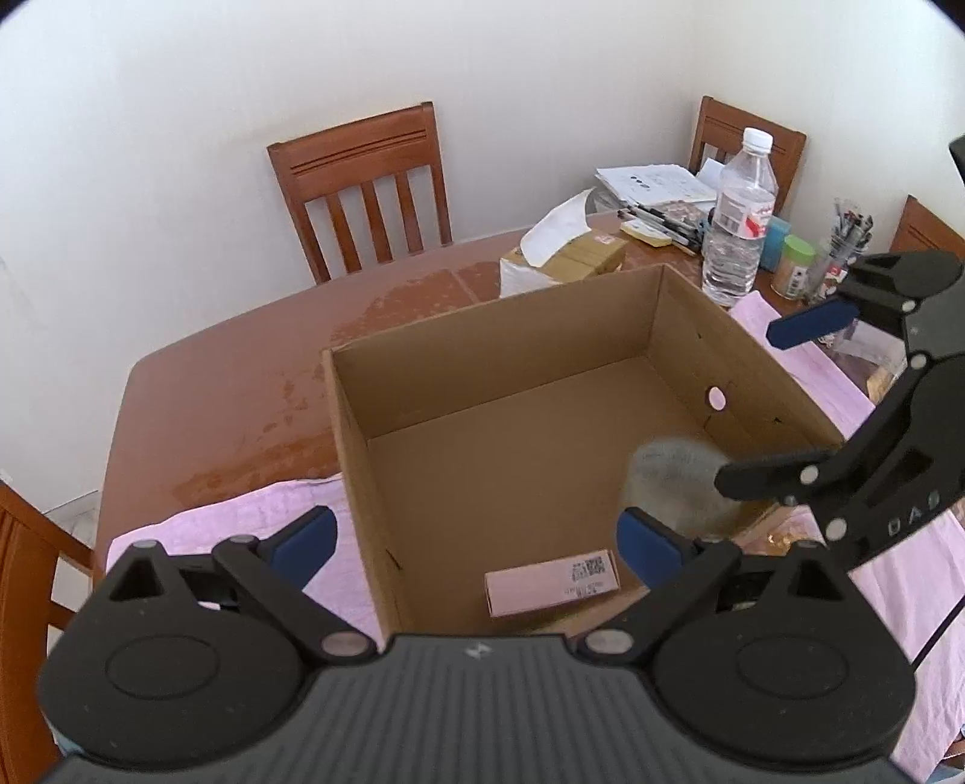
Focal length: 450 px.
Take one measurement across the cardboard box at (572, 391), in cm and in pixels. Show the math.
True span ≈ 19.9 cm
Edge pixels: (545, 289), (614, 548)
Span in the image = sqrt((614 - 545)^2 + (548 - 289)^2) = 268 px
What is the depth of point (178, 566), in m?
0.080
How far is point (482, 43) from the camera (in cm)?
81.9
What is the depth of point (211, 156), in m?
0.760
